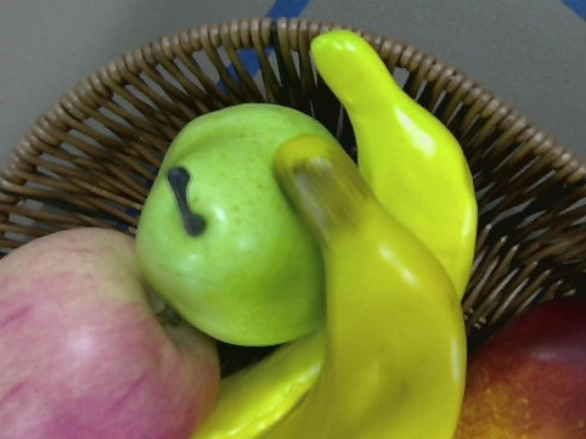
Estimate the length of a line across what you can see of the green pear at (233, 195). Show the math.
True size ≈ 7.0 cm
Edge pixels: (226, 341), (239, 104)
Size in pixels = √((239 − 226)² + (341 − 104)²) = 237 px
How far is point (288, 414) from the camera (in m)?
0.176
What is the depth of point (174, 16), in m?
0.214
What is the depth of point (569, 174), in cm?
16.4
